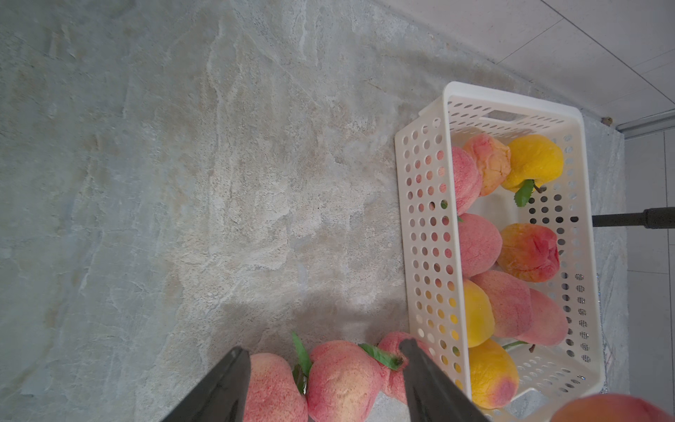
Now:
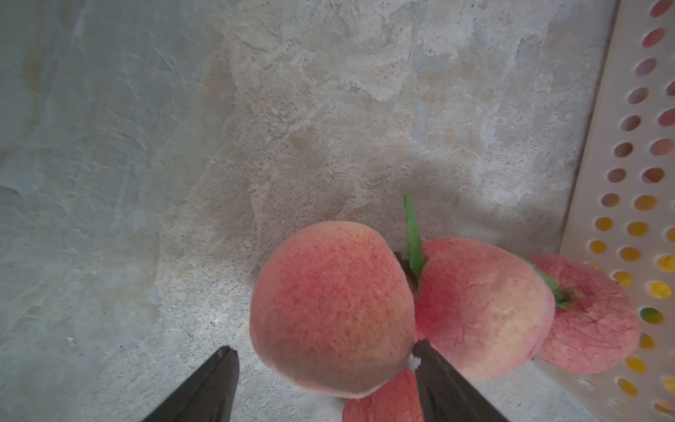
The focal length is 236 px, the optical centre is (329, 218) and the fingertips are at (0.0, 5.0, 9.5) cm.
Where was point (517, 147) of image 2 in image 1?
[364, 269]
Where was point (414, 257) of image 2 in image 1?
[304, 364]
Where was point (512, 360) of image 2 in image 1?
[356, 417]
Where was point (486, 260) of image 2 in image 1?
[335, 363]
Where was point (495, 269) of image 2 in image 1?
[339, 368]
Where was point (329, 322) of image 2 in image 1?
out of view
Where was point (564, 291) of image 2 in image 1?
[397, 359]
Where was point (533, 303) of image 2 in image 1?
[359, 382]
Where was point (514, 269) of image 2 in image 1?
[348, 365]
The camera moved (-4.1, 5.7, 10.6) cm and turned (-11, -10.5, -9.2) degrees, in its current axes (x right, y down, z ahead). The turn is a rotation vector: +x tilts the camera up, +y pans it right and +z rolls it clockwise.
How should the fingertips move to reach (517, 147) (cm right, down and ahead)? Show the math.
In image 1: (364, 269)
Lens distortion: small
With the camera's turn undone = (364, 269) rotated by (11, 10.5, 9.2) degrees = (403, 233)
Shift in x = 403 - 517 = -114 px
Pixels from centre = 403 - 329 = 74 px
Depth = (focal length * move right - pixels from centre * move ahead) / shift = (236 * (-4.1) - 74 * 10.6) / (-114) = (-967.6 - 784.4) / (-114) = -1752 / (-114) = 15.4 cm
Right of the camera: about 12.3 cm
Down from the camera: about -4.3 cm
Offset = (right, down, depth) - fingertips = (12.3, -4.3, 15.4) - (0.0, 5.0, 9.5) = (12.3, -9.3, 5.9) cm
Between the fingers? no
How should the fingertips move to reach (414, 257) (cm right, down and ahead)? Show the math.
In image 1: (304, 364)
Lens distortion: small
With the camera's turn undone = (304, 364) rotated by (11, 10.5, 9.2) degrees = (330, 305)
Shift in x = 330 - 414 = -84 px
Pixels from centre = 330 - 329 = 1 px
Depth = (focal length * move right - pixels from centre * move ahead) / shift = (236 * (-4.1) - 1 * 10.6) / (-84) = (-967.6 - 10.6) / (-84) = -978.2 / (-84) = 11.6 cm
Right of the camera = (x - centre x) * depth / focal length = (414 - 329) * 11.6 / 236 = 4.2 cm
Down from the camera = (y - centre y) * depth / focal length = (257 - 218) * 11.6 / 236 = 1.9 cm
Offset = (right, down, depth) - fingertips = (4.2, 1.9, 11.6) - (0.0, 5.0, 9.5) = (4.2, -3.1, 2.1) cm
Between the fingers? no
